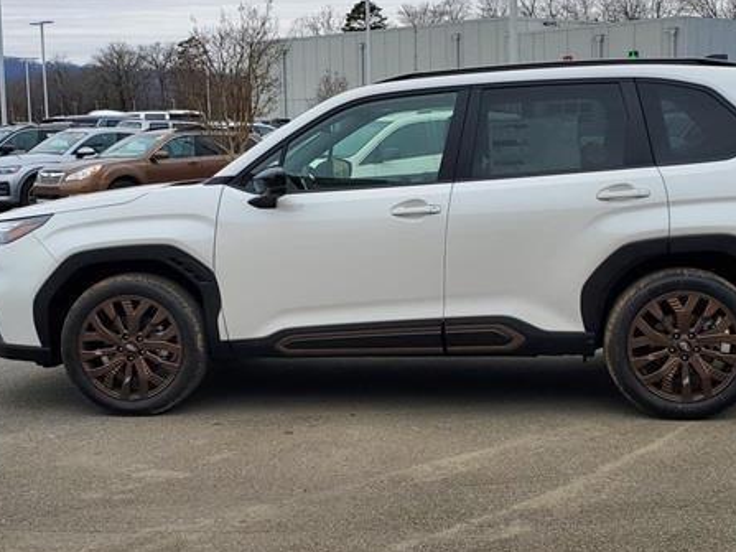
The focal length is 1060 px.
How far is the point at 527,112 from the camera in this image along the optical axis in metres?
5.79

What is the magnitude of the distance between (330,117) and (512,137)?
1.03m

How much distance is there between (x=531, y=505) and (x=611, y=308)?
5.19ft

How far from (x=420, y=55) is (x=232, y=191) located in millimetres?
66291

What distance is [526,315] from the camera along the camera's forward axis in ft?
18.6

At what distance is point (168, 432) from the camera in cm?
579

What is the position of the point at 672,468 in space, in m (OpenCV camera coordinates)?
(1.42, 0.90, 4.91)

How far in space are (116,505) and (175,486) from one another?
299 millimetres

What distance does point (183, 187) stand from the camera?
608cm

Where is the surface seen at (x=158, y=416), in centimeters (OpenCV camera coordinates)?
(-118, 79, 609)

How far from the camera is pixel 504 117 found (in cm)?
579

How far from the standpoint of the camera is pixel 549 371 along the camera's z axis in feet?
22.6

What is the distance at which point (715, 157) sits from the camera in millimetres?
5612

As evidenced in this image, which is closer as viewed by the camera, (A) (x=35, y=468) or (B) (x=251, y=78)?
(A) (x=35, y=468)

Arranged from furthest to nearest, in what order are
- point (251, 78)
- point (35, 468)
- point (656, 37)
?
point (656, 37) → point (251, 78) → point (35, 468)

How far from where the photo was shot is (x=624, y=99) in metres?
5.75

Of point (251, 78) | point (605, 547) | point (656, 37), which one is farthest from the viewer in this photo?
point (656, 37)

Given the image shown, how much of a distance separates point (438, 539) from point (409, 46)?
68946 millimetres

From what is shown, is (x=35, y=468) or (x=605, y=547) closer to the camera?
(x=605, y=547)

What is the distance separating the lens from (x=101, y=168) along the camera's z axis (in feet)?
58.0

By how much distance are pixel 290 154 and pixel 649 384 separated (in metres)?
2.34

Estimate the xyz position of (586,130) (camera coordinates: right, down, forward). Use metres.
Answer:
(1.19, -0.79, 5.73)

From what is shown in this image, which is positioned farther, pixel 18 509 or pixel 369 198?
pixel 369 198
